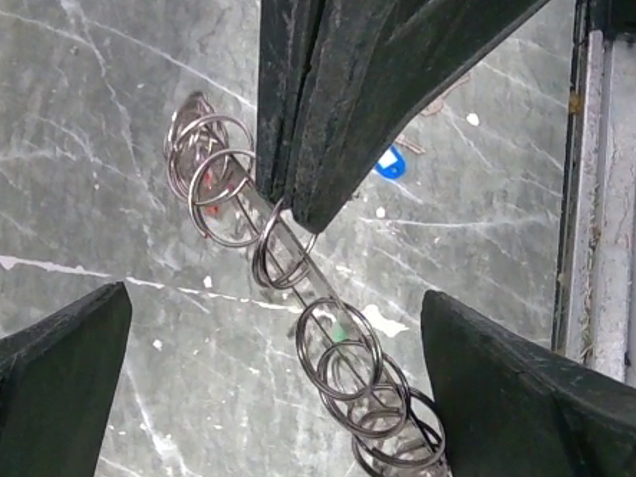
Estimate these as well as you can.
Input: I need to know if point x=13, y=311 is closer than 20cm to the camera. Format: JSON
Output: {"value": false}
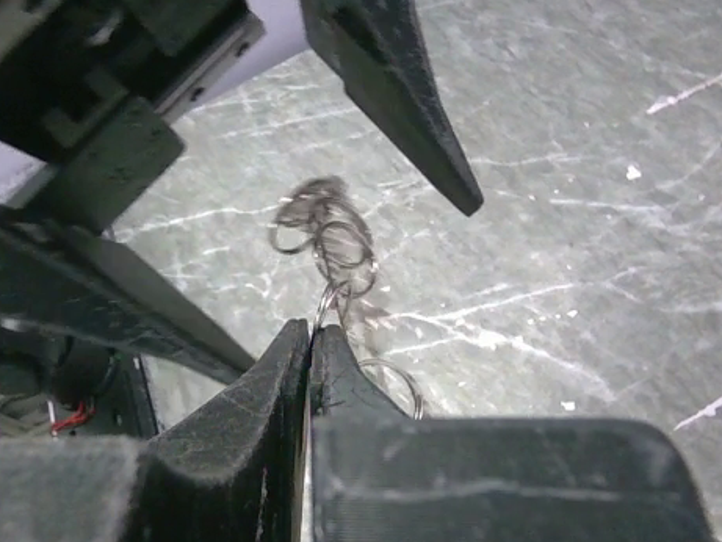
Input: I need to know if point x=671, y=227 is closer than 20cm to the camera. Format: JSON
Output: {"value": false}
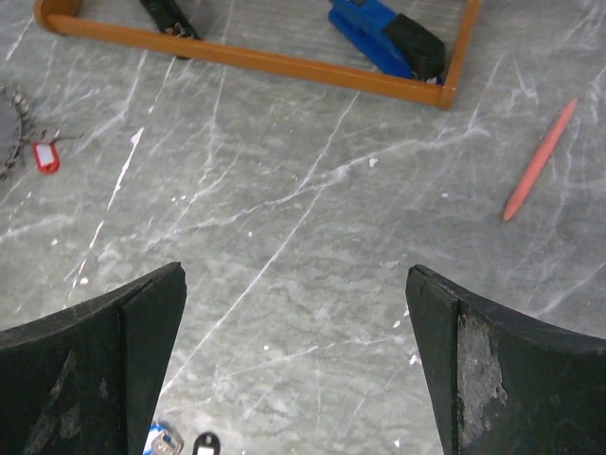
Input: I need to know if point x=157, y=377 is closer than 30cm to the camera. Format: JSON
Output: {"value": true}
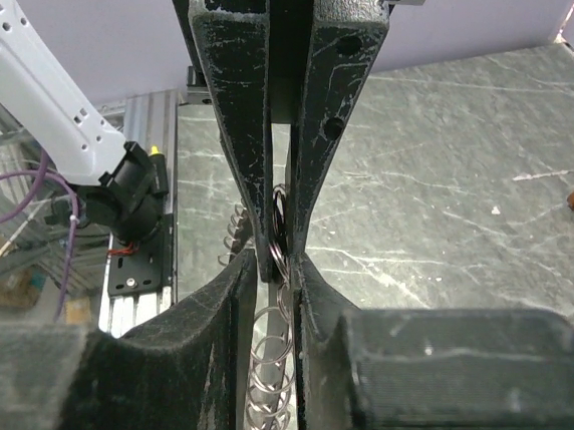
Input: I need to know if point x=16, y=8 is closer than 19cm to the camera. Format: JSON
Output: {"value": false}
